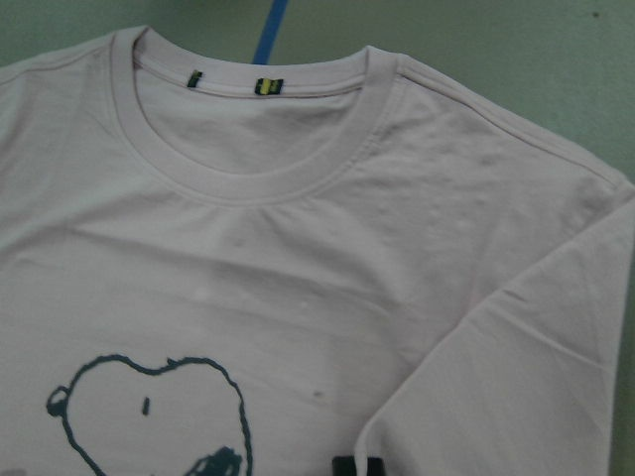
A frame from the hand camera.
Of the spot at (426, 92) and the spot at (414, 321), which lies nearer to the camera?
the spot at (414, 321)
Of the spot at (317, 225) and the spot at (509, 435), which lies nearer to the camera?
the spot at (509, 435)
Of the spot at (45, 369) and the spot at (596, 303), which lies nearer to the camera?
the spot at (596, 303)
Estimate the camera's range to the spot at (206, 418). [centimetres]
about 23.5 cm
